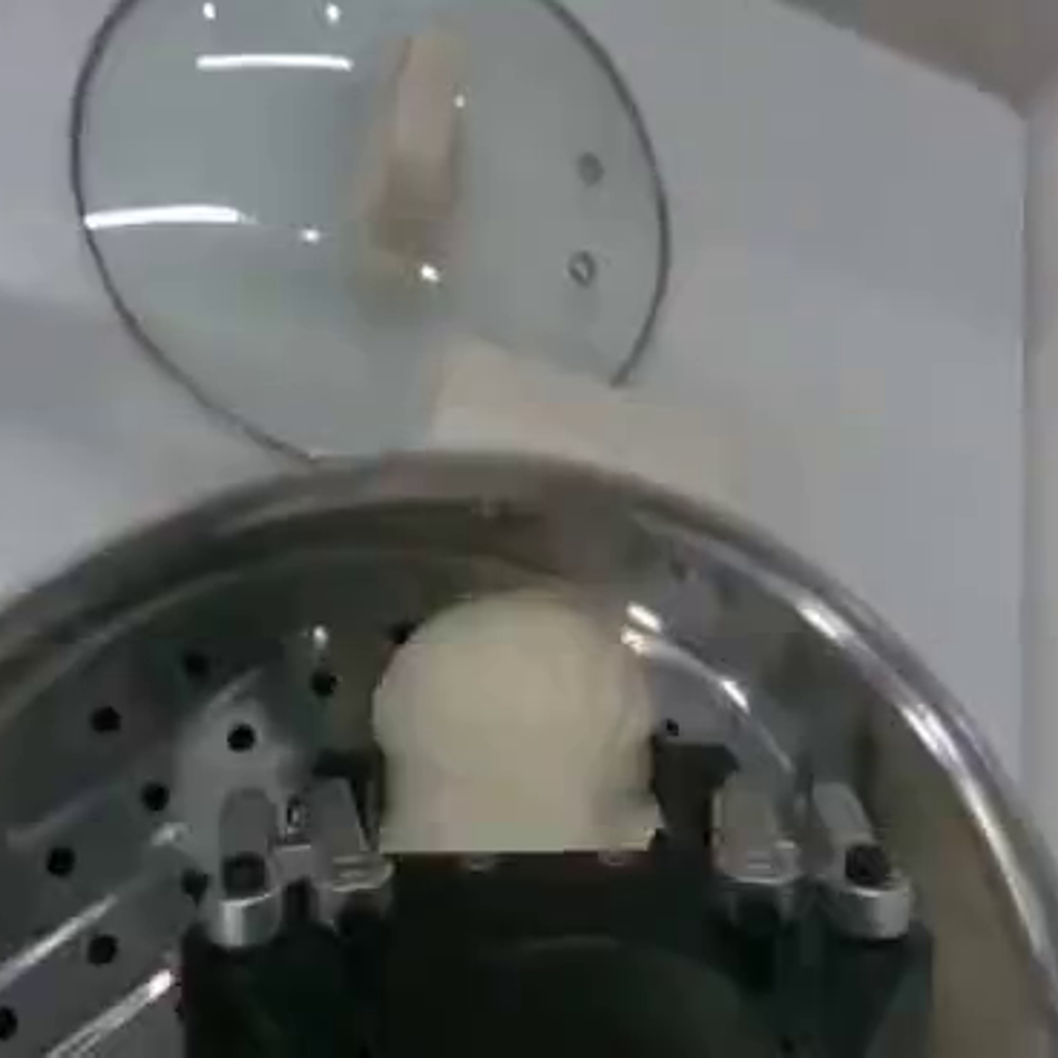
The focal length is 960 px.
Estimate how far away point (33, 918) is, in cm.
21.6
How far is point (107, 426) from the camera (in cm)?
39.3
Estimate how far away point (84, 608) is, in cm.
17.4
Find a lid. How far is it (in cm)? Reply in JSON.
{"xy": [366, 168], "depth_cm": 40.4}
